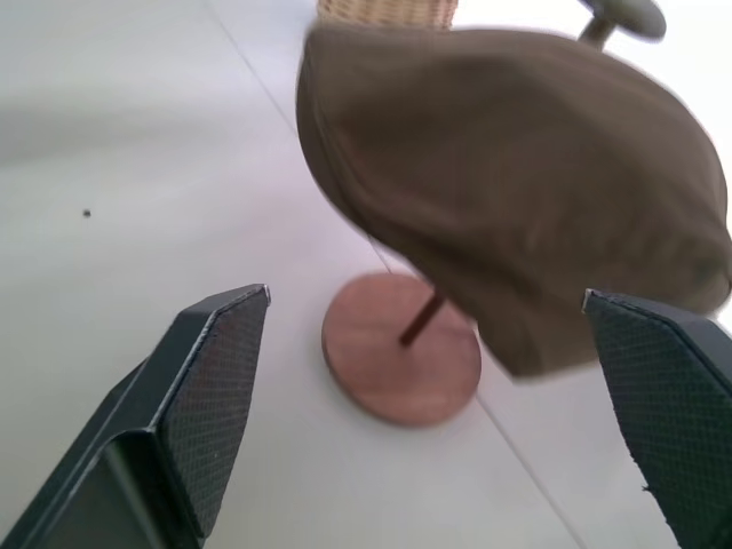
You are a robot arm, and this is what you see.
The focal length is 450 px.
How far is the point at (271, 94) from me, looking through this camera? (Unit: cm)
~51.7 cm
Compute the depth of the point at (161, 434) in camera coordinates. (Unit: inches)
~2.3 in
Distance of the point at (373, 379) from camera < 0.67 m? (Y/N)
Y
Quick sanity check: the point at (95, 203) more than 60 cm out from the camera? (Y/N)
N
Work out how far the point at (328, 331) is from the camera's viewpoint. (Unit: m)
~0.348 m
